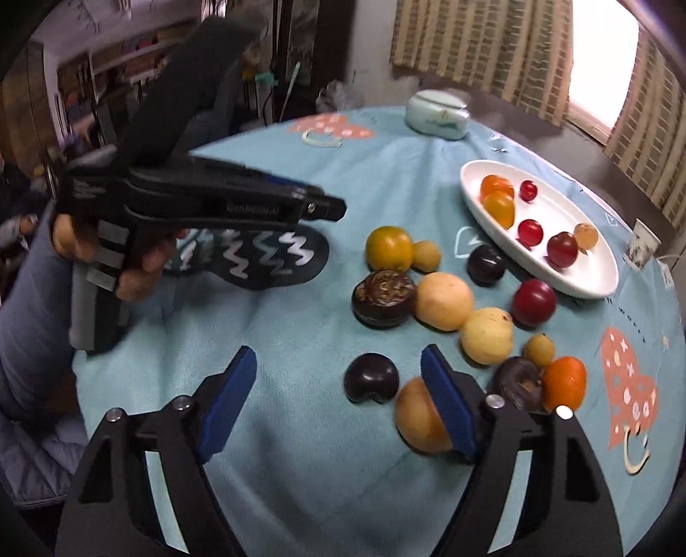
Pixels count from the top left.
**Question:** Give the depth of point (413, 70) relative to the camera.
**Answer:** 39.0 in.

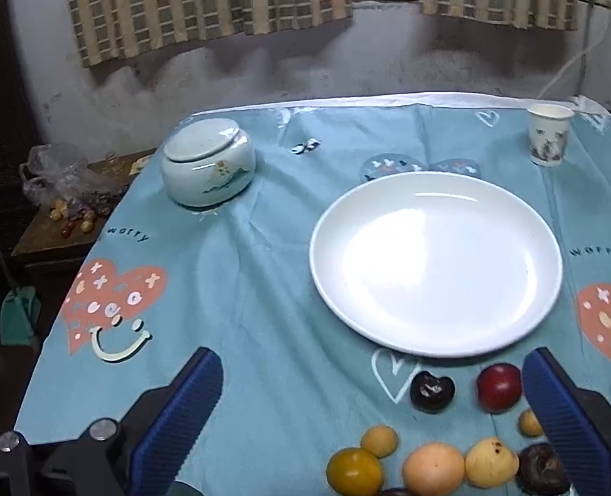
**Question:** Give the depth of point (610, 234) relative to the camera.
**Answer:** 14.4 in.

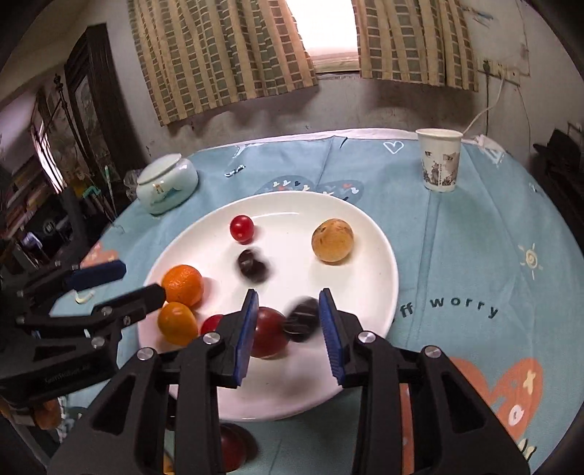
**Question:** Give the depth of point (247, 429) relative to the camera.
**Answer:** 4.7 in.

